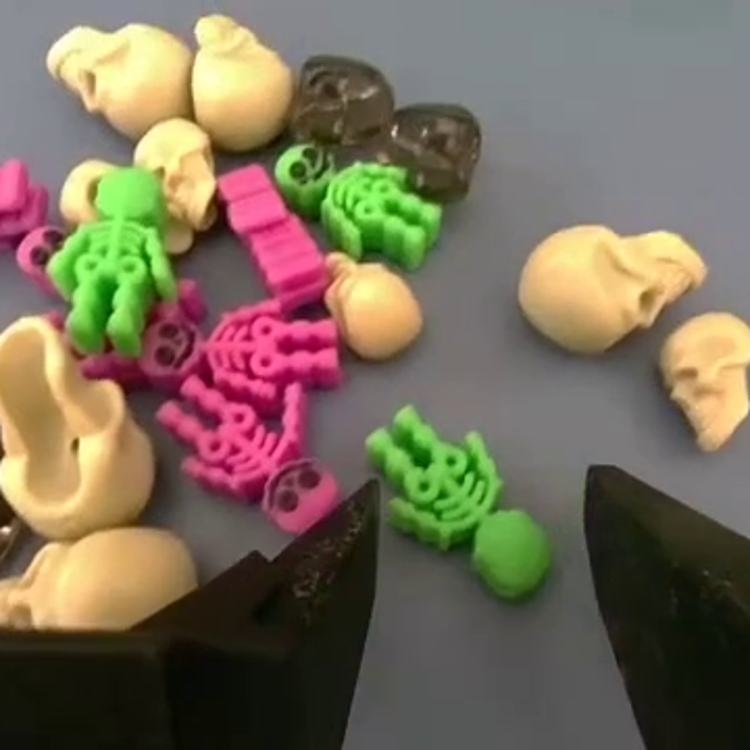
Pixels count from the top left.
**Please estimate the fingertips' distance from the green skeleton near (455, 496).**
My estimate: 0.4cm.

